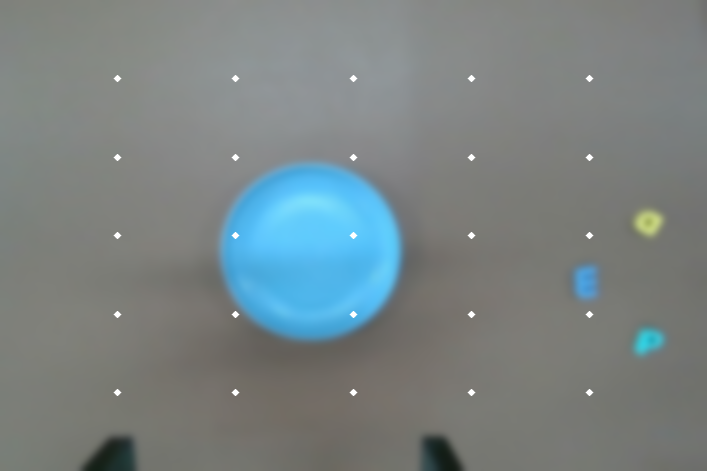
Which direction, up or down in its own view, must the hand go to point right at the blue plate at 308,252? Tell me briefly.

Up.

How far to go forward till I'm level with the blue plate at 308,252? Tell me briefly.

15.6 inches in the pointing direction.

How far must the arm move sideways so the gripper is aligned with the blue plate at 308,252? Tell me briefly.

Probably 0.3 inches right.

